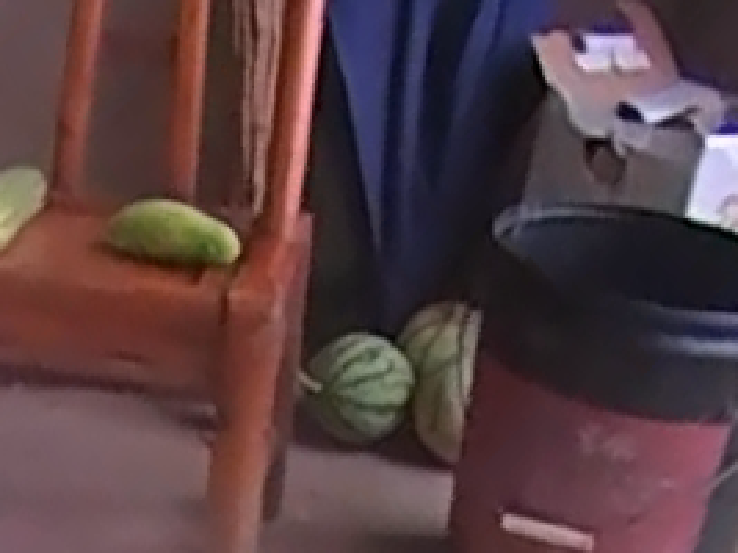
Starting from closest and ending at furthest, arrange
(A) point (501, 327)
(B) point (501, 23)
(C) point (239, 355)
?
(C) point (239, 355) < (A) point (501, 327) < (B) point (501, 23)

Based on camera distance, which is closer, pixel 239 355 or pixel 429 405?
pixel 239 355

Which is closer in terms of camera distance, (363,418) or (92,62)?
(92,62)

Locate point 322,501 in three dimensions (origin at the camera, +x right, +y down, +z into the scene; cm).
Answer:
(-5.1, 24.3, 171.0)

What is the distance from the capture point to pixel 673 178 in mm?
1806

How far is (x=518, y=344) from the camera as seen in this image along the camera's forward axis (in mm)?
1455

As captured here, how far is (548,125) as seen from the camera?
75.69 inches

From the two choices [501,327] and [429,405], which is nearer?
[501,327]

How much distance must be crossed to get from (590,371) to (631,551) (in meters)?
0.161

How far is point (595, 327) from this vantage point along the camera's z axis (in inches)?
56.28

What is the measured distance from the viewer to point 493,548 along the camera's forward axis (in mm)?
1477

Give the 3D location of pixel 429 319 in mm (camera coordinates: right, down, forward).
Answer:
(72, 51, 1900)

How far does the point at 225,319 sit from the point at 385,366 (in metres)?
0.531

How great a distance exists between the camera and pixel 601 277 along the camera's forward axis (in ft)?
4.909

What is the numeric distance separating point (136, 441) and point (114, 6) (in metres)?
0.477

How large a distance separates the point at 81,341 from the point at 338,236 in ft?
1.983

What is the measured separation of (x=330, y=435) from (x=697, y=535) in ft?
1.660

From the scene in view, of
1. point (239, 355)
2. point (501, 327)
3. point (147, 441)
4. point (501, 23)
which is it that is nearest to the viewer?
point (239, 355)

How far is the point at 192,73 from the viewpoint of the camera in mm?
1585

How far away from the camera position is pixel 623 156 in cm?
185.9

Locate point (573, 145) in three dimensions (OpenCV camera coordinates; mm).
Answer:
(239, -153, 1888)

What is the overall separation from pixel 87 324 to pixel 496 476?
1.302 ft

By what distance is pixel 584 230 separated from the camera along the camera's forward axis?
156.8cm
